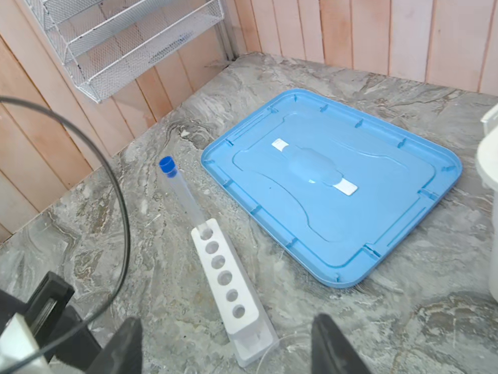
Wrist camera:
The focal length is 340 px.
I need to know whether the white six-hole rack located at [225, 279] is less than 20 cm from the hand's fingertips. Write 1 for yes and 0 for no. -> 0
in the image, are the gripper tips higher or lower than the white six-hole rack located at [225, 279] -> lower
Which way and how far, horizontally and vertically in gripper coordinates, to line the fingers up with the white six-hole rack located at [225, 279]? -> right 0.3 cm, then down 21.6 cm
